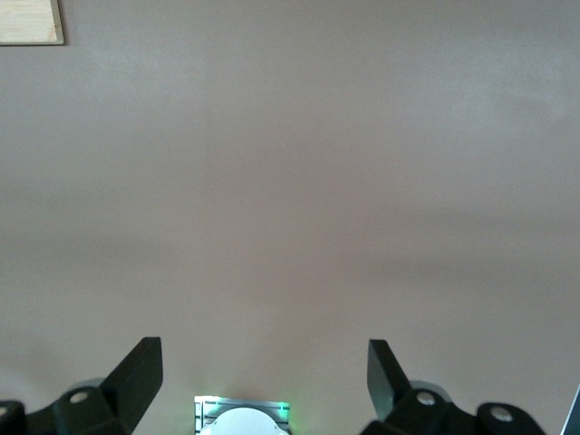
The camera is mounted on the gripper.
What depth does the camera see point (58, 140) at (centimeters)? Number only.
58.6
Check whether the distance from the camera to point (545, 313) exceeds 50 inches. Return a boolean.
False
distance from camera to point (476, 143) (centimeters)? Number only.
57.5
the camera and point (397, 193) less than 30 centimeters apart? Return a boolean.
False
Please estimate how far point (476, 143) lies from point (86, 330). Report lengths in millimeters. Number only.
796
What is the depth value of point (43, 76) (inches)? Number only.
22.0
